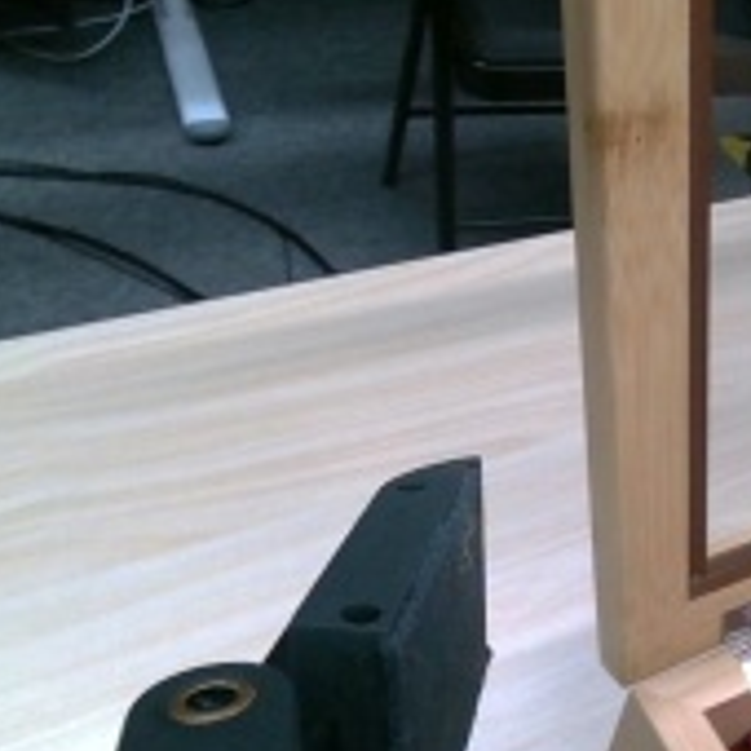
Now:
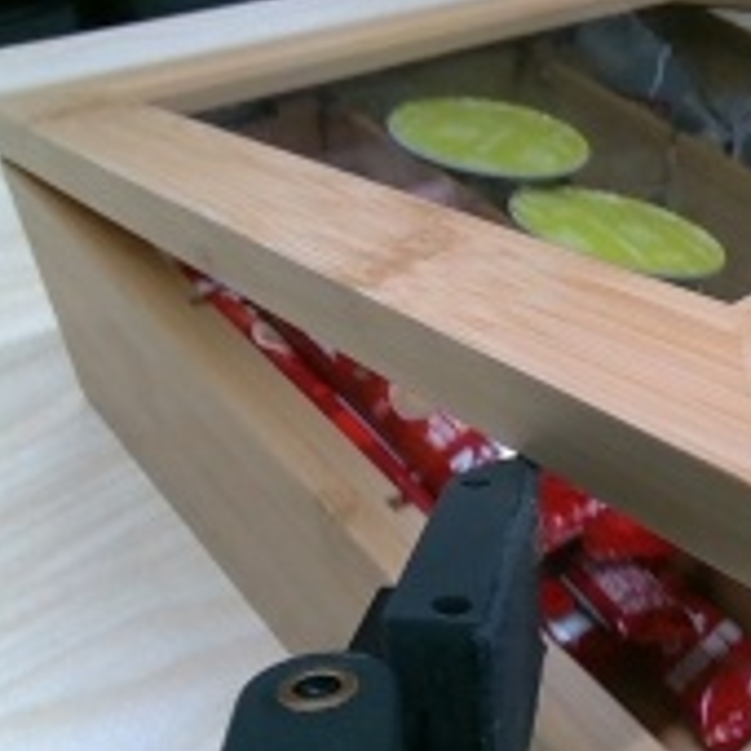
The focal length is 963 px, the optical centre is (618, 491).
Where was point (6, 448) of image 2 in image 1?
out of view
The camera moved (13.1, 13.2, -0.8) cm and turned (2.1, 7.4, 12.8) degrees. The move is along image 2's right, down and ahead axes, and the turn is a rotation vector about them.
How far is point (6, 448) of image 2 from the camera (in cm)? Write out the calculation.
Match in image 1: out of view, so can't triangulate
Depth ≈ 25.7 cm
